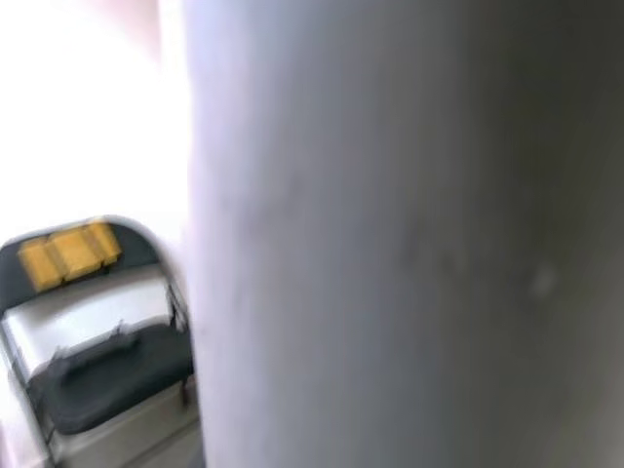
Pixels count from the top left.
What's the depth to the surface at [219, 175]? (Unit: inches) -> 2.8 in
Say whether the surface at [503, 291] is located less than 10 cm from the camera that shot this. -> yes
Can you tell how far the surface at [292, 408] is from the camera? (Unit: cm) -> 7.7 cm
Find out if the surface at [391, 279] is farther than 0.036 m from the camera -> yes
